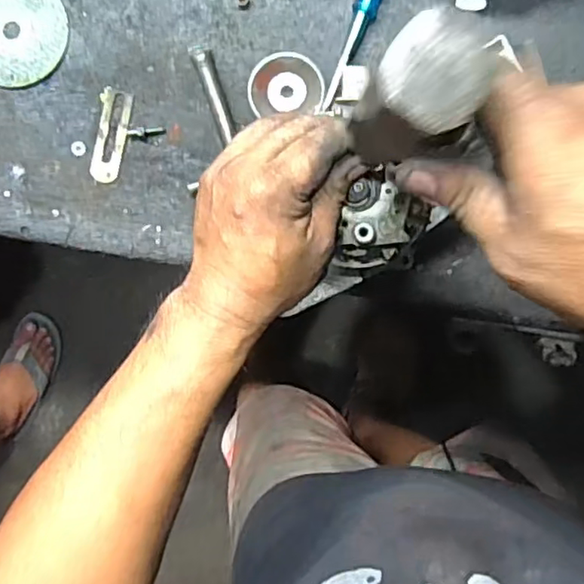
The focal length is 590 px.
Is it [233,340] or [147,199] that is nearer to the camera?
[233,340]

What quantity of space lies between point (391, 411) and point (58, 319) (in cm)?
78.1

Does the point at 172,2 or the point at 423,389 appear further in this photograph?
the point at 423,389

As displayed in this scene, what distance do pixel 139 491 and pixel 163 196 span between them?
10.84 inches

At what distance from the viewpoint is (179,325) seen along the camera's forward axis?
36.1 centimetres

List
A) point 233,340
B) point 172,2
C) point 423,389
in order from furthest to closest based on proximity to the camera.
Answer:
point 423,389, point 172,2, point 233,340

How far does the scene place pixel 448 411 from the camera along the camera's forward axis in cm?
114.3

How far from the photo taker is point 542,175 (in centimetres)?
21.8

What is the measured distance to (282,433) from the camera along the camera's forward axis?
732 mm

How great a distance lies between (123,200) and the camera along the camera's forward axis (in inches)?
21.15

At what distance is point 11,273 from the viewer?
1.371 m

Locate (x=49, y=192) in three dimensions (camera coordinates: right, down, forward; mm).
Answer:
(-224, -96, 536)

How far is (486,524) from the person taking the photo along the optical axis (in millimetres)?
405

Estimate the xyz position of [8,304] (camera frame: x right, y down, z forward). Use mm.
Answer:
(-655, 17, 1377)

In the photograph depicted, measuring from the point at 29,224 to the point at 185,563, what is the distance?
3.746 feet

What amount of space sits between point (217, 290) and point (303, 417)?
0.460m

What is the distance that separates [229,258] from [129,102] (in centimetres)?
26.6

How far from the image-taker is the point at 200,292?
361mm

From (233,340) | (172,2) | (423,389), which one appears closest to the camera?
(233,340)

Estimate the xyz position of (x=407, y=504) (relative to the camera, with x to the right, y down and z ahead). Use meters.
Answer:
(0.079, 0.142, 0.442)

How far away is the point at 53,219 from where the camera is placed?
1.756 ft

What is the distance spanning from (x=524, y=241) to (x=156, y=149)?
1.270ft

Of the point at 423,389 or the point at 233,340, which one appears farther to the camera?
the point at 423,389
